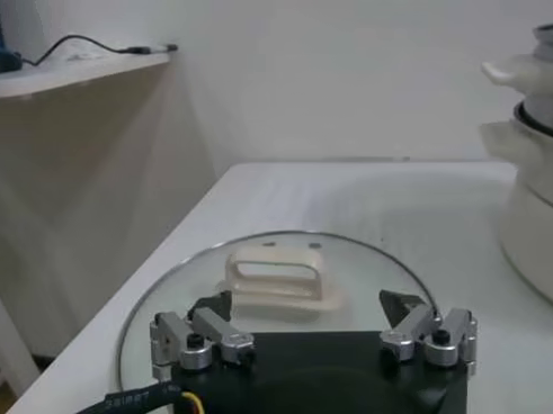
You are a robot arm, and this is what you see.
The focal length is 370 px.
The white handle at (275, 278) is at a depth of 33cm.
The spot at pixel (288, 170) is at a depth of 67cm.
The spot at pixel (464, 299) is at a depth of 34cm.
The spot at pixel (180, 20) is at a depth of 65cm.
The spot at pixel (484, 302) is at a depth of 33cm.
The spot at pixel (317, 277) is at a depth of 30cm.
